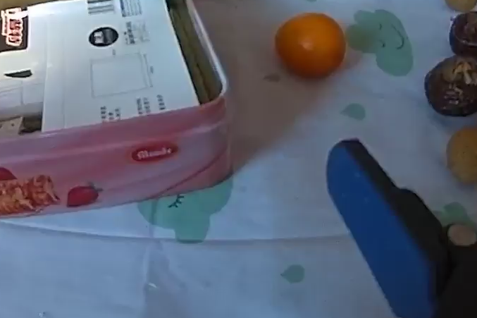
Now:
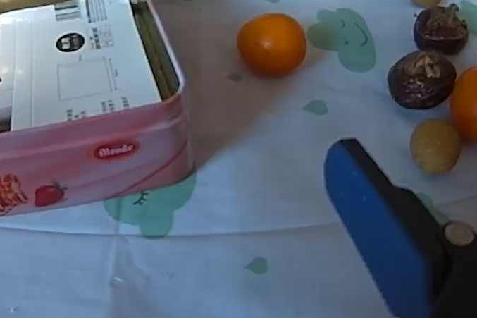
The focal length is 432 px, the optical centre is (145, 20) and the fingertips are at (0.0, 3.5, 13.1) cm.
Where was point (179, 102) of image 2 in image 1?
[222, 105]
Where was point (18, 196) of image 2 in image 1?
[51, 196]
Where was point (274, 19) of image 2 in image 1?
[313, 19]
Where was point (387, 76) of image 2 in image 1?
[424, 81]
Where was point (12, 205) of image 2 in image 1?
[43, 205]
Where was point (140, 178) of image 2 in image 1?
[177, 180]
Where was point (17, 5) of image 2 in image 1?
out of view
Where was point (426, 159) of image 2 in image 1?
[462, 168]
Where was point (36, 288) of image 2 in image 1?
[67, 291]
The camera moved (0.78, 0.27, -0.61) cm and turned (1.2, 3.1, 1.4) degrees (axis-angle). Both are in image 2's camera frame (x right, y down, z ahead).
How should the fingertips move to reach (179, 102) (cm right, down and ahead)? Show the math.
Same point in image 1: (222, 105)
Lens distortion: small
Corrected for the turn = (222, 105) rotated by (-1.2, -3.1, -1.4) degrees = (201, 112)
Shift in x = 201 - 179 = 22 px
Pixels from centre = 201 - 145 = 56 px
Depth = (focal length * move right - pixels from centre * move ahead) / shift = (432 * 0.78 - 56 * (-0.61)) / 22 = (336.96 - (-34.16)) / 22 = 371.12 / 22 = 16.9 cm
Right of the camera = (x - centre x) * depth / focal length = (179 - 145) * 16.9 / 432 = 1.3 cm
Down from the camera = (y - centre y) * depth / focal length = (102 - 20) * 16.9 / 432 = 3.2 cm
Offset = (right, down, depth) - fingertips = (1.3, 3.2, 16.9) - (0.0, 3.5, 13.1) = (1.3, -0.3, 3.8) cm
Would the fingertips close on that exact spot? no
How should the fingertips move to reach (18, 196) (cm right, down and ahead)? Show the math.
Same point in image 1: (51, 196)
Lens distortion: too large to triangulate
Estimated depth: about 16.8 cm
Right of the camera: about -5.4 cm
Down from the camera: about 7.5 cm
Offset = (right, down, depth) - fingertips = (-5.4, 7.5, 16.8) - (0.0, 3.5, 13.1) = (-5.4, 4.0, 3.7) cm
Would the fingertips close on that exact spot? no
